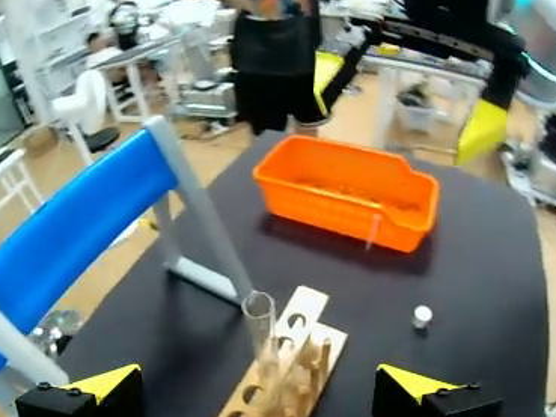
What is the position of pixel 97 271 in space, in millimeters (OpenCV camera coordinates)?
(-999, 327, 1545)

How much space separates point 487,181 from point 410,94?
197.9 cm

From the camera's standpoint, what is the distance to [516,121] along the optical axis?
2690 millimetres

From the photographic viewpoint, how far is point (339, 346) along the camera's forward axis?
0.367 meters

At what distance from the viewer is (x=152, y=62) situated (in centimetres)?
346.9

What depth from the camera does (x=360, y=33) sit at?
204 millimetres

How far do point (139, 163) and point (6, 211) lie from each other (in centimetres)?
308.6

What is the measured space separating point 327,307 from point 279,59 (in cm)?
110.3

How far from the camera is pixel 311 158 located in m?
0.617

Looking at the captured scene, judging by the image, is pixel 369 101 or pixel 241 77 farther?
pixel 369 101

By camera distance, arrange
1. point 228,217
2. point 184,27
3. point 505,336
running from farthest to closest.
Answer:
1. point 184,27
2. point 228,217
3. point 505,336

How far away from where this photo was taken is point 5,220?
6.958 feet

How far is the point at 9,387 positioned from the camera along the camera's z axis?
6.42 inches

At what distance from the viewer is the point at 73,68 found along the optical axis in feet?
11.177

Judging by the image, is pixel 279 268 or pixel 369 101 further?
pixel 369 101

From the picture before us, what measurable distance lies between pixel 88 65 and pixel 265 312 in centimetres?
407.1

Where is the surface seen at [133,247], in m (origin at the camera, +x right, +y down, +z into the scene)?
(-0.810, 0.205, 1.660)

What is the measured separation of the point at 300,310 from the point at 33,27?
4.729m

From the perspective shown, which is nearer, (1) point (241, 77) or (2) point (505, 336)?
(2) point (505, 336)

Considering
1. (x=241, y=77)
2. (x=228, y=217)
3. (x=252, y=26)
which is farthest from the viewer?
(x=241, y=77)

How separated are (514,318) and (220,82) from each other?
9.213 ft

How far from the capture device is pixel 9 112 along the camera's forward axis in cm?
376.9

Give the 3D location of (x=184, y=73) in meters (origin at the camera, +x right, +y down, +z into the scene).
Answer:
(-1.246, -1.922, 4.041)
